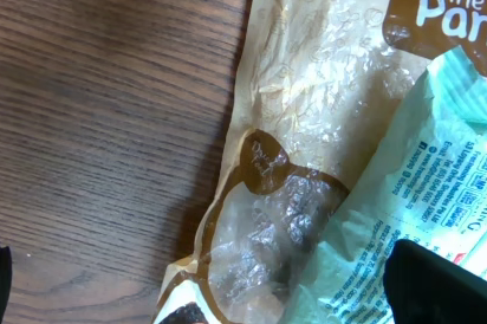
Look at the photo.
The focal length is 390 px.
Q: How far across, left or right, is the teal packet located at (x=465, y=168) from the jaws in cm? Leave out the unit. Count left as positive.
A: -6.7
Q: Along the approach vector, what's the offset from the TCP to the teal packet located at (x=465, y=168) in cm? Leave out the unit.
A: 0.6
